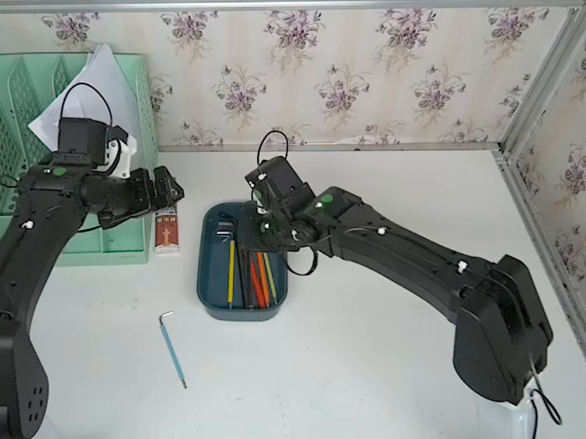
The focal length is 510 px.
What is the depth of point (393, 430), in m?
0.827
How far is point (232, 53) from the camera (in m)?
1.095
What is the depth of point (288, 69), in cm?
112.1
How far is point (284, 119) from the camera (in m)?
1.224
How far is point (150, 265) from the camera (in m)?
1.037
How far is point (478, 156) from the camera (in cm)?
122.8
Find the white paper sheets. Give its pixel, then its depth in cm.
(99, 91), 75.5 cm
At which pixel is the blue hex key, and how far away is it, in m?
(167, 342), 0.924 m
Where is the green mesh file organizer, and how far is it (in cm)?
(7, 91), 97.5 cm
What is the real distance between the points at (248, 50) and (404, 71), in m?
0.349
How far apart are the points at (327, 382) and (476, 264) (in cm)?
43.2
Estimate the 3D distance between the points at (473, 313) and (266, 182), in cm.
31.8
